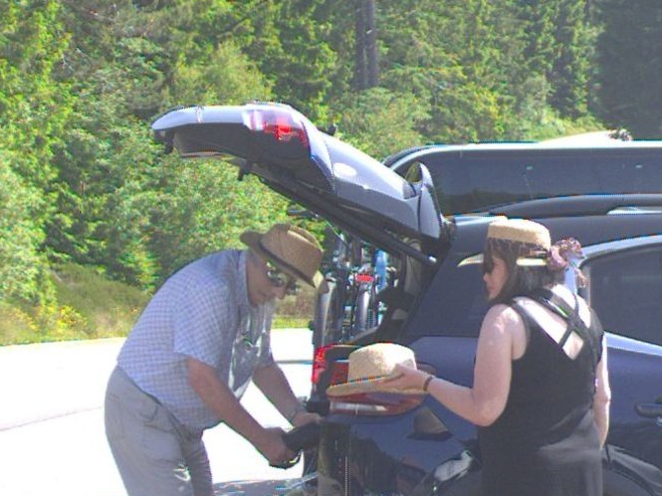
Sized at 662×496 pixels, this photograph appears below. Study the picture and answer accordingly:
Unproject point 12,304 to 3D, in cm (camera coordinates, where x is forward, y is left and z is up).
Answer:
(7455, 686, -121)

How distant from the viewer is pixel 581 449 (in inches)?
391

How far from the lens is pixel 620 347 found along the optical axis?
9981 millimetres

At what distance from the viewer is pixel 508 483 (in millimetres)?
9947

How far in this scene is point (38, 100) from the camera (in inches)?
3130

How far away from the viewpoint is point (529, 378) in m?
9.89

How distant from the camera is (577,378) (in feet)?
32.5

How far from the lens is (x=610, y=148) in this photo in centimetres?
5350

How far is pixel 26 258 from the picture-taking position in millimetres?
72768

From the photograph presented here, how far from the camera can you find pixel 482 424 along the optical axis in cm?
989
